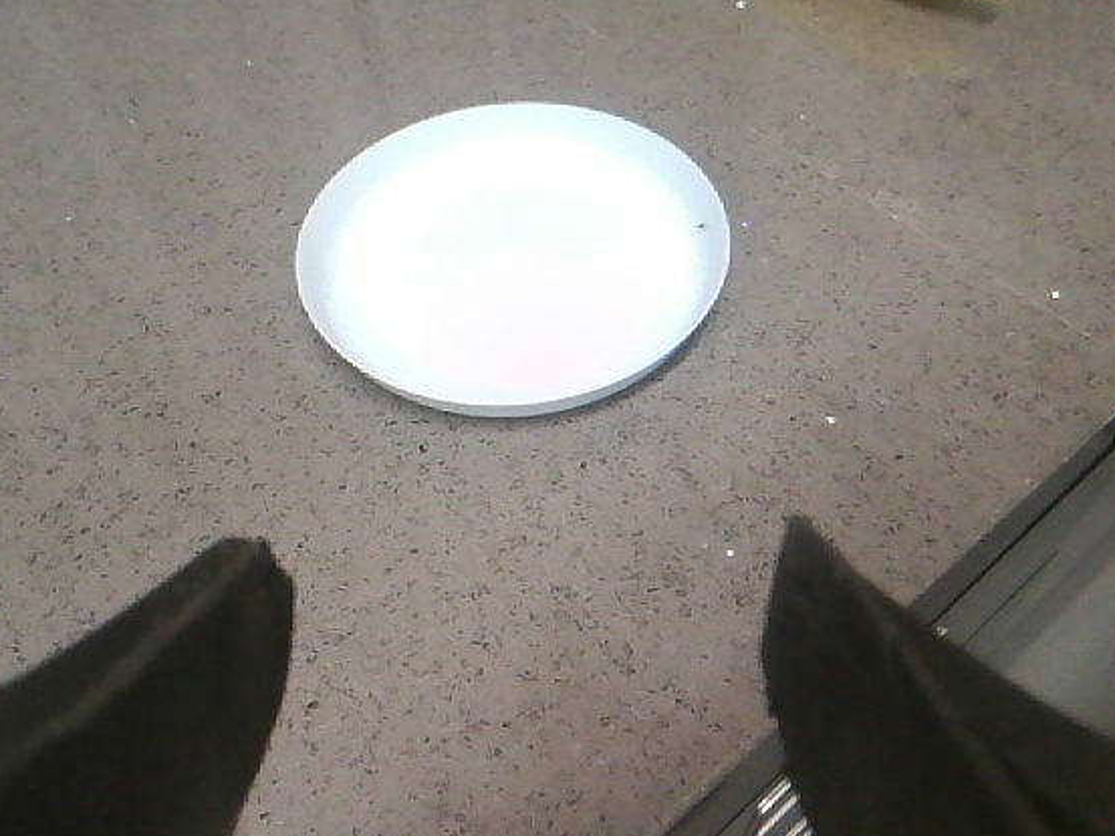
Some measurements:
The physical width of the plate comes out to 0.18 metres.
